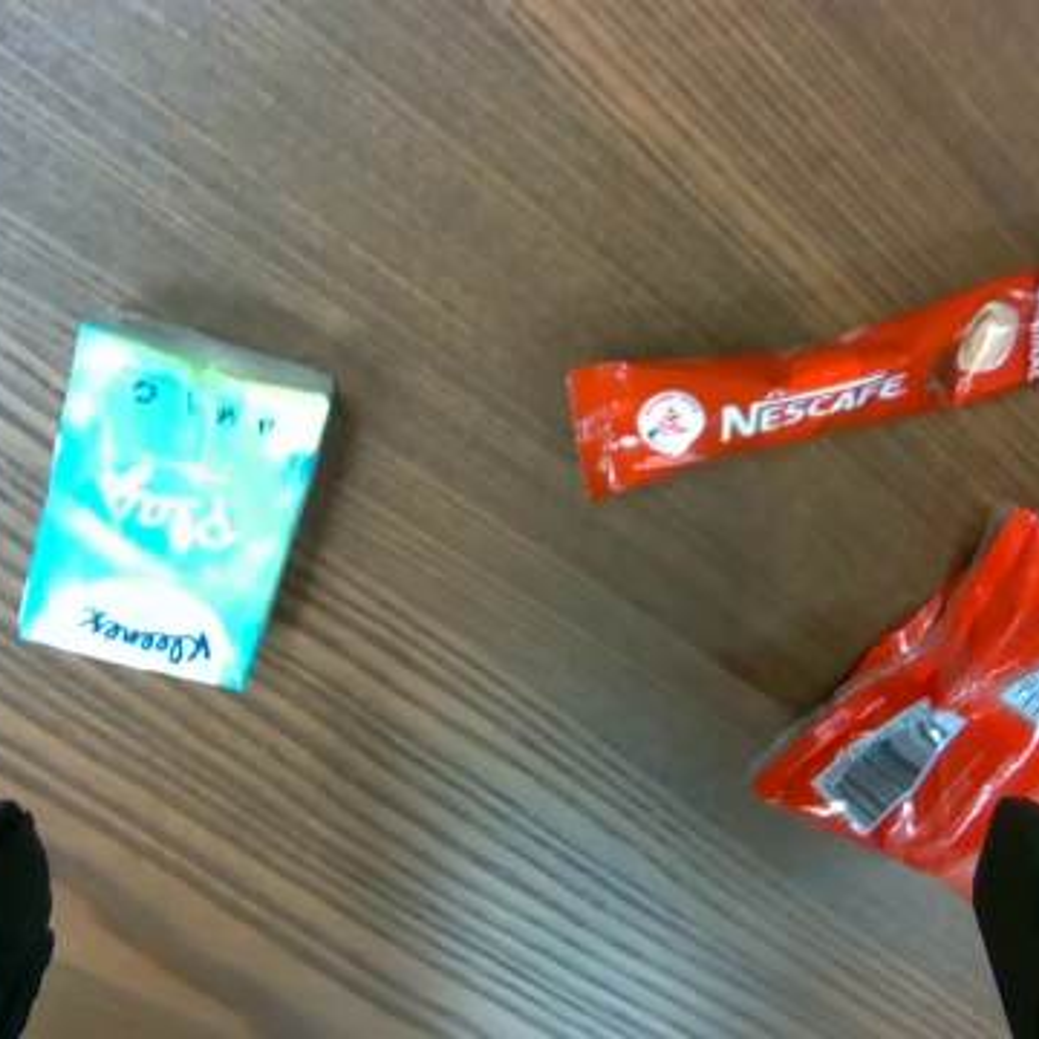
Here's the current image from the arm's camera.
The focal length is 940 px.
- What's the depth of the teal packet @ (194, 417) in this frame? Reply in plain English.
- The camera sees the teal packet @ (194, 417) at a depth of 18.9 cm.
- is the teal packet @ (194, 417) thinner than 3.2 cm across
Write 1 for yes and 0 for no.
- 0
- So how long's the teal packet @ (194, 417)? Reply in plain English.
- The length of the teal packet @ (194, 417) is about 7.4 cm.
